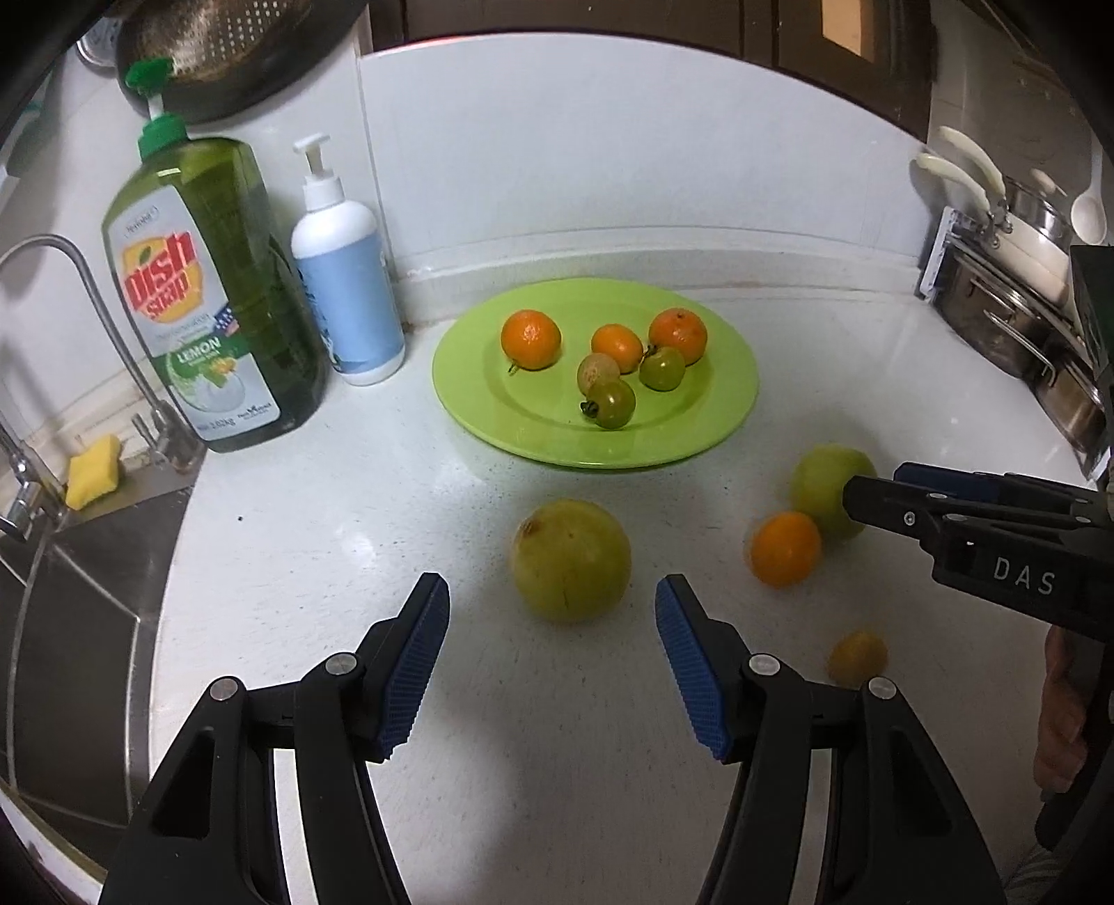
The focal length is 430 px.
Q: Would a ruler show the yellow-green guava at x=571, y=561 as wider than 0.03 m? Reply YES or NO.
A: YES
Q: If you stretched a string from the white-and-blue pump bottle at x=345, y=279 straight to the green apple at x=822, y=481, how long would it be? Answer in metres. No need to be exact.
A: 0.29
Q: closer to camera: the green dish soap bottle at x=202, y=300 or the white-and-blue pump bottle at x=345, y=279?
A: green dish soap bottle
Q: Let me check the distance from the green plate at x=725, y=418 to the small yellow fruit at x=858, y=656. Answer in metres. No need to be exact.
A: 0.15
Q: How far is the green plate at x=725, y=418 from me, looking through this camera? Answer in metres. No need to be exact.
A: 0.23
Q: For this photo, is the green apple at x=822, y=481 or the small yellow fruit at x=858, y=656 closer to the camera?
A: small yellow fruit
